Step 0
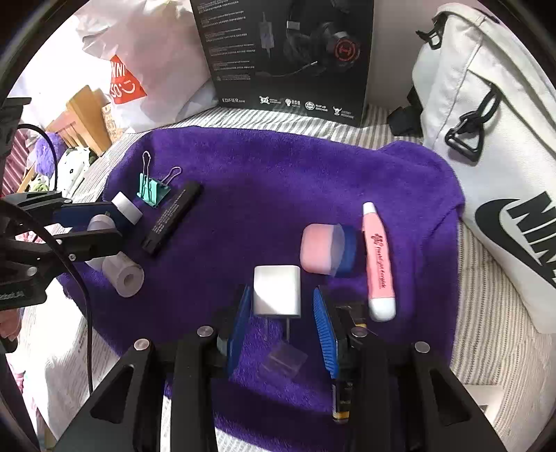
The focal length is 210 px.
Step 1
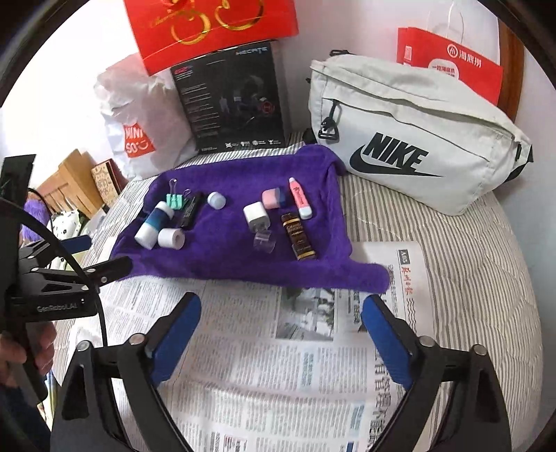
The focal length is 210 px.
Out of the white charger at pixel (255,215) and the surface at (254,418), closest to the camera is the surface at (254,418).
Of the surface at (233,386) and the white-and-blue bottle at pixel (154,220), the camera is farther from the white-and-blue bottle at pixel (154,220).
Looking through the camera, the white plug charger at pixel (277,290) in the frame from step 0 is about 0.114 m away.
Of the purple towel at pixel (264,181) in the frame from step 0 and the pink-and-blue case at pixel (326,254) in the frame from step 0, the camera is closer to the pink-and-blue case.
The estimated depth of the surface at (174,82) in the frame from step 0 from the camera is 0.208 m.
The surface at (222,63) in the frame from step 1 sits 0.283 m from the camera.
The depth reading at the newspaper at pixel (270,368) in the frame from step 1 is 0.185 m.
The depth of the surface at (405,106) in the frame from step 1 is 0.224 m.
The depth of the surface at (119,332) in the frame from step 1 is 0.215 m.
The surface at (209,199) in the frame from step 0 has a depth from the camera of 0.182 m.
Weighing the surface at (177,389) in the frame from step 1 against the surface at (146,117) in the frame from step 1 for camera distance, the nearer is the surface at (177,389) in the frame from step 1.
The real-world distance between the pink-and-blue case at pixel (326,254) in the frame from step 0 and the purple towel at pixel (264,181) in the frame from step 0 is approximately 0.092 m.
